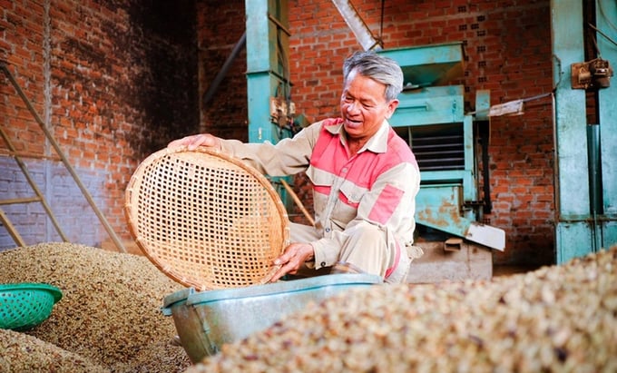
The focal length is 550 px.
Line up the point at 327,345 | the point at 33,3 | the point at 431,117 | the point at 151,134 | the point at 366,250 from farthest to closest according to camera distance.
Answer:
1. the point at 151,134
2. the point at 33,3
3. the point at 431,117
4. the point at 366,250
5. the point at 327,345

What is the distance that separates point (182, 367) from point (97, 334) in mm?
443

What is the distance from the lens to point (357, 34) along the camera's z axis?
4168 mm

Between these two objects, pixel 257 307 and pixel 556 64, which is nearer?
pixel 257 307

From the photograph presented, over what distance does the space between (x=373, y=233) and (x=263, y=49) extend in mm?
2292

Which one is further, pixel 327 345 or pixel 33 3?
pixel 33 3

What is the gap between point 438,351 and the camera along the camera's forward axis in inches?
26.4

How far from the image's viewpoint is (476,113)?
3.76 meters

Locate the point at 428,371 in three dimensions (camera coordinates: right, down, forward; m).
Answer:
(0.14, 0.22, 0.64)

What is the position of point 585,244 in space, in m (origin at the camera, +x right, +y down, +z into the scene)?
(1.36, 0.29, 2.68)

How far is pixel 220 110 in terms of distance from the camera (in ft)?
21.8

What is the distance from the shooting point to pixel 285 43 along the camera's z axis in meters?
3.99

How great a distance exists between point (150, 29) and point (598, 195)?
482cm

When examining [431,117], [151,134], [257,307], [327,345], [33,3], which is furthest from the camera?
[151,134]

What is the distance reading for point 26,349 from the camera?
1.73m

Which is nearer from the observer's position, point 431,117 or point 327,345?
point 327,345

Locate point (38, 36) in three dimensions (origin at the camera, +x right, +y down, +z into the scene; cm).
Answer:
(-221, -123, 447)

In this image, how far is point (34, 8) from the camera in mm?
4434

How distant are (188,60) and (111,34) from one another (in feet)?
4.50

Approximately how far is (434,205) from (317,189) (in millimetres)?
1669

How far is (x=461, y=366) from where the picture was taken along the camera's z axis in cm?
63

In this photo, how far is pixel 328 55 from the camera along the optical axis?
6.10 metres

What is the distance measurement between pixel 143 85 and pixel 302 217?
217cm
